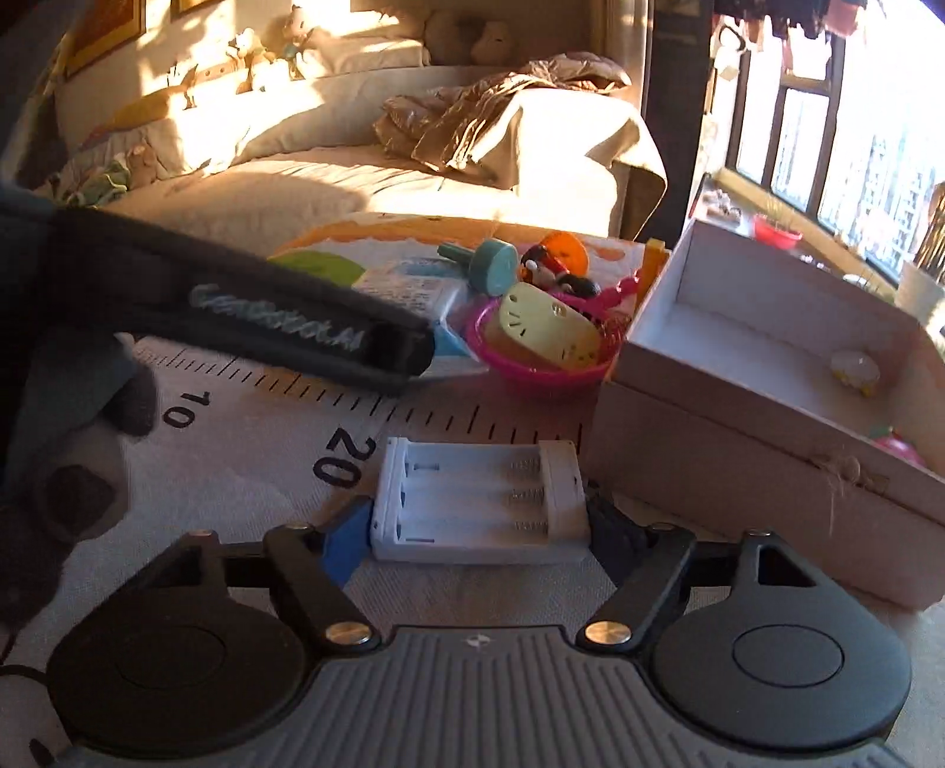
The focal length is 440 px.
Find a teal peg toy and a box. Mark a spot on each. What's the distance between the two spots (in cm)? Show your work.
Teal peg toy: pixel (490, 265), depth ≈ 21.2 cm
Box: pixel (726, 422), depth ≈ 12.9 cm
Gap across the image ≈ 10.7 cm
Depth gap = 21.2 - 12.9 = 8.3 cm
Distance = √(gap across the image² + depth gap²) = √(10.7² + 8.3²) = 13.5 cm
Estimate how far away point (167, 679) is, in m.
0.038
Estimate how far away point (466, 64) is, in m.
1.159
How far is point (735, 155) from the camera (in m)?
2.956
